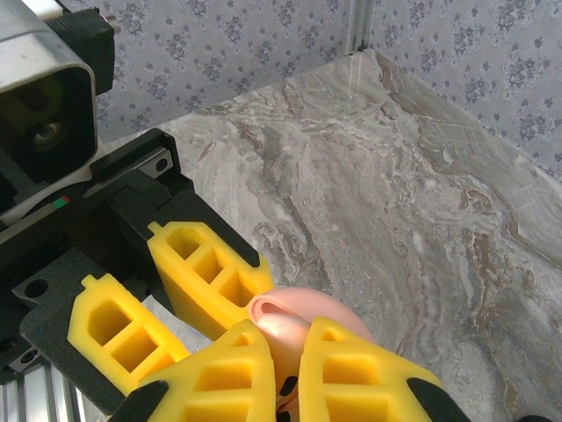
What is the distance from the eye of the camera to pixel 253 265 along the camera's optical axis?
4.79 inches

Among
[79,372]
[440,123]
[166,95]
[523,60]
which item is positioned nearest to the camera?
[79,372]

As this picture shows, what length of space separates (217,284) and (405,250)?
0.397 metres

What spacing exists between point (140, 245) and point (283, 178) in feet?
1.436

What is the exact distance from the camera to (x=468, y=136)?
0.586 m

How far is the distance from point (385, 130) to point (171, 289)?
554mm

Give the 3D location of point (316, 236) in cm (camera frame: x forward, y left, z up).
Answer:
(48.2, -4.8, -3.6)

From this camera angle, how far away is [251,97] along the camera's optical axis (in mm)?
681

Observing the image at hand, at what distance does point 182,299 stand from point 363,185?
1.453 feet

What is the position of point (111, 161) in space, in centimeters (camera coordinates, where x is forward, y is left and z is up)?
(13.1, 6.6, 1.9)

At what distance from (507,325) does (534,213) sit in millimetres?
188

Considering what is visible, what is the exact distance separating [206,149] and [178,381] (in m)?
0.565

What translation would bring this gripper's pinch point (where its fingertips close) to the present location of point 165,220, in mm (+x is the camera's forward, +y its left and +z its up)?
(25, 41, 32)

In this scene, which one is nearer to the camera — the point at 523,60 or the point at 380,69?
the point at 523,60

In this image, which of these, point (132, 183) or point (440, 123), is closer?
point (132, 183)

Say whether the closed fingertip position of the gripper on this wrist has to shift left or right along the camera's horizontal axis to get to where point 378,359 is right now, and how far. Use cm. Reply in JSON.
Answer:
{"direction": "right", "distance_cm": 1.9}

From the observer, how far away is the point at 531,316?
40.3 centimetres

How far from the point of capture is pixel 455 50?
60.9 centimetres

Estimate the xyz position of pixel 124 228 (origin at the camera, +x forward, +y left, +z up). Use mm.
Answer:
(121, 56, -6)

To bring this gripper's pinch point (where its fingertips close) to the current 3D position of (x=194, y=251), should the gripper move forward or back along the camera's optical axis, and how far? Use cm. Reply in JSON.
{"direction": "forward", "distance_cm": 3.1}

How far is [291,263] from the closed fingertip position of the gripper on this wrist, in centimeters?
36.8

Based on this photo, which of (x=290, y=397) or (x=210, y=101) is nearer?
(x=290, y=397)

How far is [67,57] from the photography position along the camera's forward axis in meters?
0.068

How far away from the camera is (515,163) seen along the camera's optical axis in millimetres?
545

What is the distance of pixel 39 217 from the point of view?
0.110 m

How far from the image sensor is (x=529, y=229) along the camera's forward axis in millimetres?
472

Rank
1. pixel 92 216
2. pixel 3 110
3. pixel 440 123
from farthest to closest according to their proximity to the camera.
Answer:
1. pixel 440 123
2. pixel 92 216
3. pixel 3 110
